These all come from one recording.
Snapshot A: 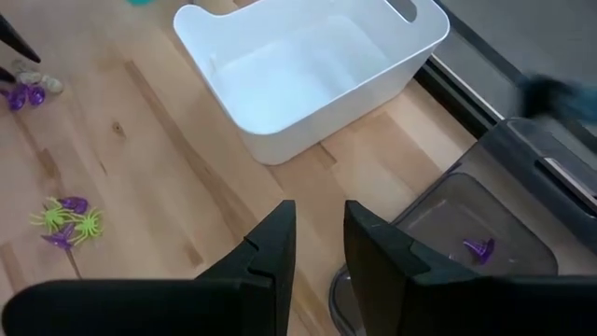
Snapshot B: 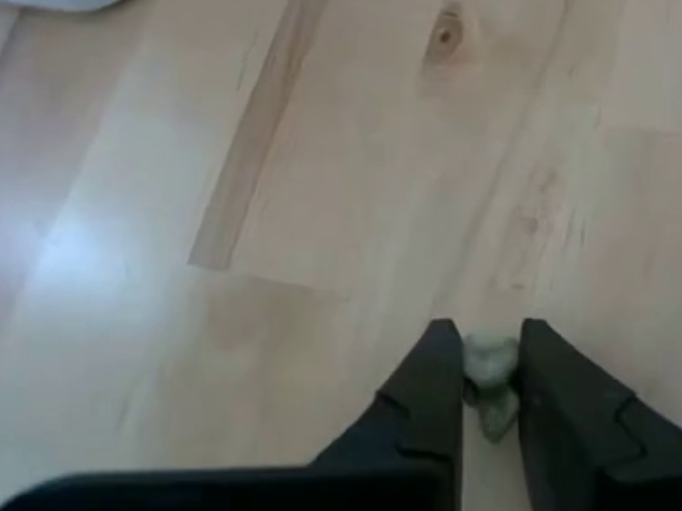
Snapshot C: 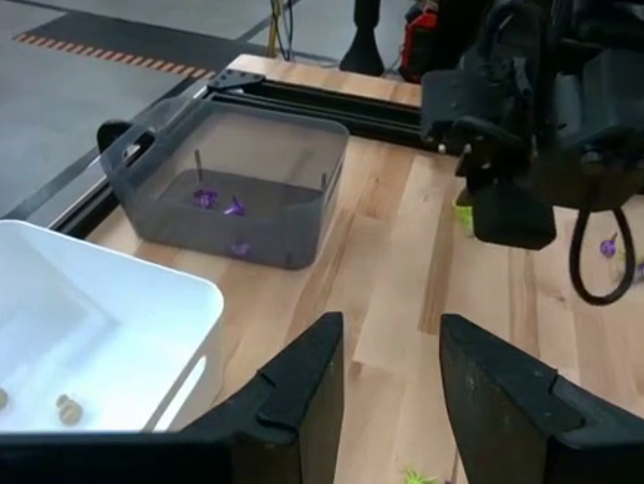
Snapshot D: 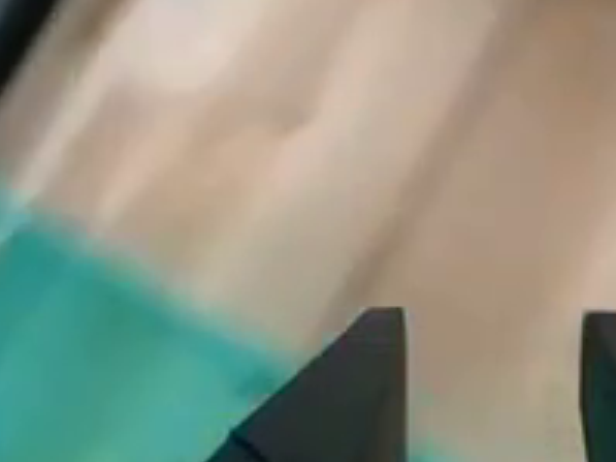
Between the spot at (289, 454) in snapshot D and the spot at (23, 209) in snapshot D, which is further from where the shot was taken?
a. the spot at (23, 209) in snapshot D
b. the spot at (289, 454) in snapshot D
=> a
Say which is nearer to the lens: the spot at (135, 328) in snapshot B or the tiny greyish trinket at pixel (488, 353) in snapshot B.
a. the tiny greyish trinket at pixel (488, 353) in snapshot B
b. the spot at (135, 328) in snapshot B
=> a
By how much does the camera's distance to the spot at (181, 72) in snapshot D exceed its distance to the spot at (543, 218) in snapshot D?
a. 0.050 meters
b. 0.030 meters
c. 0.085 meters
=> a
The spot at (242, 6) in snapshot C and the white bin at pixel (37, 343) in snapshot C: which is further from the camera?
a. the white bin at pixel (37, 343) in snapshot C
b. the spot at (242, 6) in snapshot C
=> b
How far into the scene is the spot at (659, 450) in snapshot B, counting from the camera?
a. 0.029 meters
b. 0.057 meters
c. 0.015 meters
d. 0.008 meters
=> b
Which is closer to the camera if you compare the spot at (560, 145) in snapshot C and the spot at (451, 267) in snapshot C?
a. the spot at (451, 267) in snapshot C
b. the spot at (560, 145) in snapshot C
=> b
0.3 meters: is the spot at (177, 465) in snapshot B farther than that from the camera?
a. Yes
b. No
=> b
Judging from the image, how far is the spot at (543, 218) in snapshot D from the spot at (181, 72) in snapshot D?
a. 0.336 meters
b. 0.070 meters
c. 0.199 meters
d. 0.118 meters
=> d
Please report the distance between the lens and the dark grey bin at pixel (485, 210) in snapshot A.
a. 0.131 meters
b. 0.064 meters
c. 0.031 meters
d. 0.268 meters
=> d
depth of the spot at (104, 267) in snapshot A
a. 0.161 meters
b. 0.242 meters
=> b
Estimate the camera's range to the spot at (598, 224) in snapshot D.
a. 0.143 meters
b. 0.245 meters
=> b
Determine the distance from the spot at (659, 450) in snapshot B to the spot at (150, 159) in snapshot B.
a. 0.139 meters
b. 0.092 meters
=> a
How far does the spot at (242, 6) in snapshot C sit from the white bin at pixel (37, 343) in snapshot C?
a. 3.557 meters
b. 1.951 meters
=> a
